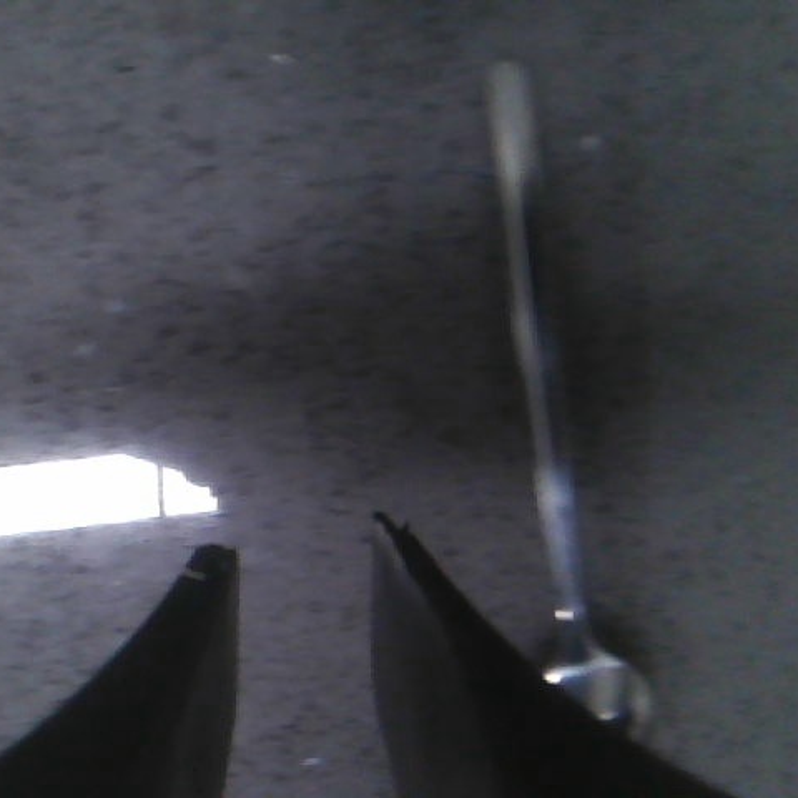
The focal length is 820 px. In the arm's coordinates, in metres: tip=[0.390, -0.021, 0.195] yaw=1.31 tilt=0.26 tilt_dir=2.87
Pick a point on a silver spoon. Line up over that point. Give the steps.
Silver spoon: pixel (544, 434)
Going straight down, the gripper lands at: (310, 477)
Gap right in the picture ≈ 0.058 m
Gap up in the picture ≈ 0.009 m
Picture right, in the arm's axes = (cos(yaw), sin(yaw)) = (cos(1.31), sin(1.31)) = (0.258, 0.966)
Picture up, in the arm's axes = (-sin(yaw), cos(yaw)) = (-0.966, 0.258)
Move = gap right · picture right + gap up · picture up = 0.058 · (0.258, 0.966) + 0.009 · (-0.966, 0.258) = (0.006, 0.058) m
Target = tip + move = (0.390, -0.021) + (0.006, 0.058) = (0.396, 0.037) m
Distance to move = √(0.006² + 0.058²) = 0.058 m
Already lined up (within 0.02 m)? 0.058 ≥ 0.02, so no
